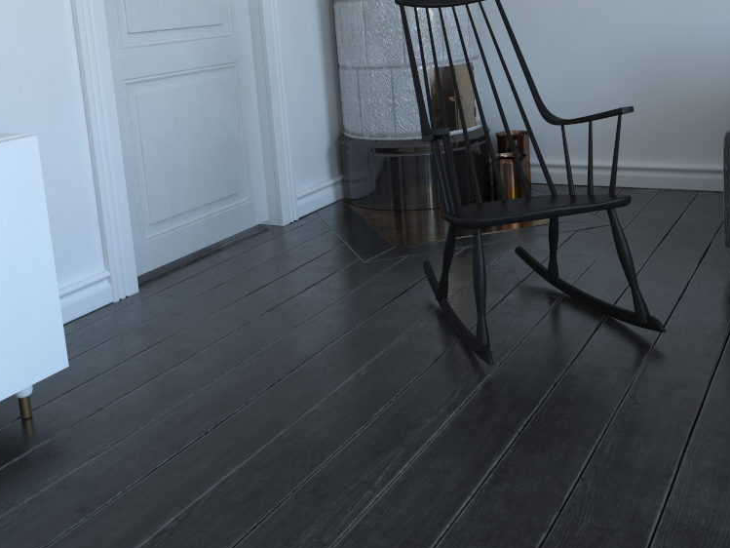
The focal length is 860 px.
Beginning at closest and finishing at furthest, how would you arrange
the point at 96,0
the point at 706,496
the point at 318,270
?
the point at 706,496
the point at 96,0
the point at 318,270

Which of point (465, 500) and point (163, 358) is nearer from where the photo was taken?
point (465, 500)

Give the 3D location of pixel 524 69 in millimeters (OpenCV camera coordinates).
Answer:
(534, -676, 2798)

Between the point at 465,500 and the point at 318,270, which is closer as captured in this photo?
the point at 465,500

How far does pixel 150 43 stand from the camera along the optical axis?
127 inches

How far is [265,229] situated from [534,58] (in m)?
1.60

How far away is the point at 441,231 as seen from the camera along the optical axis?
367 centimetres

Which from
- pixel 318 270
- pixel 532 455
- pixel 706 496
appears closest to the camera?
pixel 706 496

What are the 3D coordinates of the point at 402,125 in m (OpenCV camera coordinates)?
(0.17, -0.69, 3.96)

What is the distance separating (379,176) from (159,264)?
117 cm

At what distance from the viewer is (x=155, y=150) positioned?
331 centimetres

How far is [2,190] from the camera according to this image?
6.69 feet

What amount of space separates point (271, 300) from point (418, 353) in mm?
710

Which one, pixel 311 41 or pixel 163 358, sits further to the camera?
pixel 311 41

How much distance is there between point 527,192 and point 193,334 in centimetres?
116

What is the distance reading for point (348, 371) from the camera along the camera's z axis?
2.43 metres

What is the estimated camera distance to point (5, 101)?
264 cm

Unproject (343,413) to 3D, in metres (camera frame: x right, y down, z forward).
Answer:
(-0.05, 0.34, 2.19)

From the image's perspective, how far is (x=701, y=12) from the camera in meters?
3.76

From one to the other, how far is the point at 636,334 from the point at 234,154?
6.38ft

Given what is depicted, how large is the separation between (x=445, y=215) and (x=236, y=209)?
1.48 meters

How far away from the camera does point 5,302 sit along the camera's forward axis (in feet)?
6.87

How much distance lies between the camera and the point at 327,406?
2.24 metres
